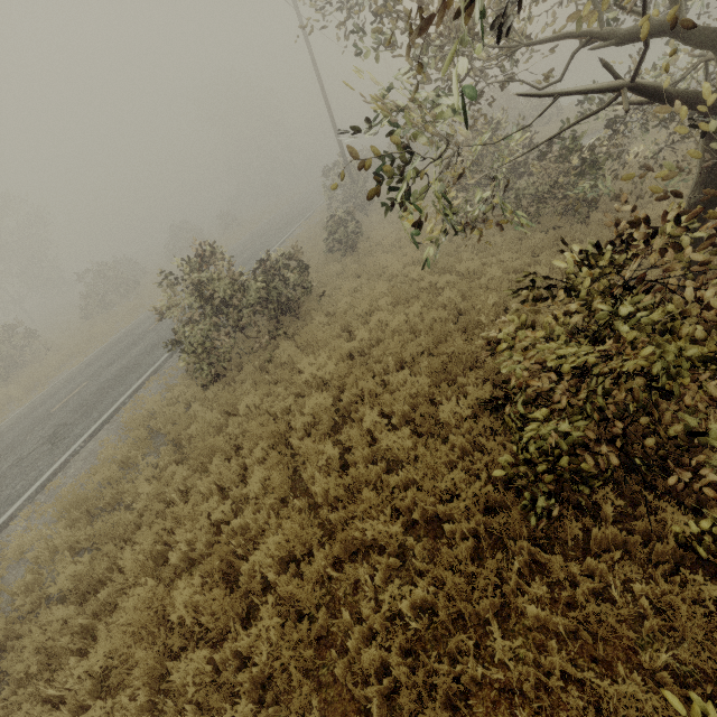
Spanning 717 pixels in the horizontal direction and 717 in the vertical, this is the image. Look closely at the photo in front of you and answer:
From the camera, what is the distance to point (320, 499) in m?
5.79

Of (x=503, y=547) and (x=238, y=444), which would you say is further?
(x=238, y=444)

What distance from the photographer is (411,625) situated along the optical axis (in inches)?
163

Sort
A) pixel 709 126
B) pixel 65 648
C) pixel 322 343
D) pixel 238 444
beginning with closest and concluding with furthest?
pixel 709 126
pixel 65 648
pixel 238 444
pixel 322 343

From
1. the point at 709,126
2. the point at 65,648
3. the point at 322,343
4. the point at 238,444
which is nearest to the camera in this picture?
the point at 709,126

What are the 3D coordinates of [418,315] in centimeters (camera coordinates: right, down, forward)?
(158, -114, 944)

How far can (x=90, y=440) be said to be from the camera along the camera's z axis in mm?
10633

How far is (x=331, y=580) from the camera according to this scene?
491 centimetres

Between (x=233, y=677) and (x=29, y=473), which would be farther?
(x=29, y=473)

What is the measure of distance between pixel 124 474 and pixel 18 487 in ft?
12.3

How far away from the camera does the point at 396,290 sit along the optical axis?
10289mm

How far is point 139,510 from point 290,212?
108 feet

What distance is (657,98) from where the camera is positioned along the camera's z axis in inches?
173

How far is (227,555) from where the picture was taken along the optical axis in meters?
5.36

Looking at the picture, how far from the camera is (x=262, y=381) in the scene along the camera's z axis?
9.61 metres

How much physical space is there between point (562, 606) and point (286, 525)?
344 cm

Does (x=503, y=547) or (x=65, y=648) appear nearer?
(x=503, y=547)

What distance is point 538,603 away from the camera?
3.89m

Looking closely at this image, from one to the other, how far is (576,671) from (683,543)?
5.36 ft

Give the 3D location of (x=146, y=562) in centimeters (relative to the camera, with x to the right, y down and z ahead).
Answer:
(-337, 324, 569)

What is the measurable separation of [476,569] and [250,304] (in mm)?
9218

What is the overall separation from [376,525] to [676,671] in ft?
9.86
